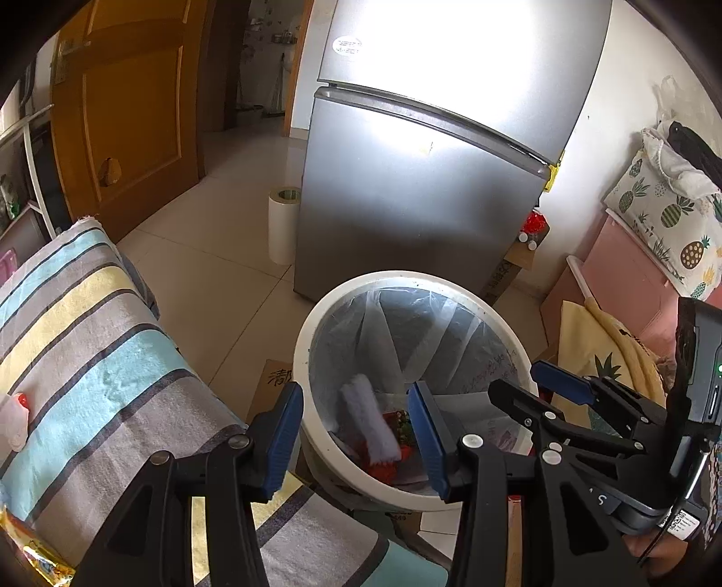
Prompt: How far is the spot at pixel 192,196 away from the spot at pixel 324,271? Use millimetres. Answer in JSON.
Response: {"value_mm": 993}

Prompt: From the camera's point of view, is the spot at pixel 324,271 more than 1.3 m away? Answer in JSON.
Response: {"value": false}

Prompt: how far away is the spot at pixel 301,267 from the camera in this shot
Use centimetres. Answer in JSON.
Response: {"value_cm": 74.5}

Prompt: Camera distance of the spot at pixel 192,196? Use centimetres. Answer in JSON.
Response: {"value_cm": 113.9}

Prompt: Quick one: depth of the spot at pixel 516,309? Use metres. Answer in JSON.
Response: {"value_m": 1.046}

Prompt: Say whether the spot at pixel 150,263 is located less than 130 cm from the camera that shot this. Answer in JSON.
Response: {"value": true}

